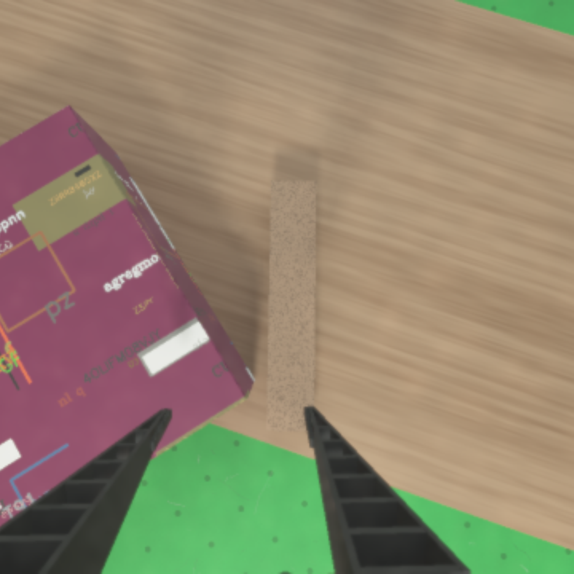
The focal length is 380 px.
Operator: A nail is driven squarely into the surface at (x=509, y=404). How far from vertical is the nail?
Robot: 0 deg
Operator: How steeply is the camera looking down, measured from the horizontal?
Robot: 85 deg
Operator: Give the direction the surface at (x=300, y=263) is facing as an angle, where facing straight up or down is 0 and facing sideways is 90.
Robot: 0 deg
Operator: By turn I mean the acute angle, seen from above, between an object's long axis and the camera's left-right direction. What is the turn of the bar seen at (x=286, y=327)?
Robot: 89 deg
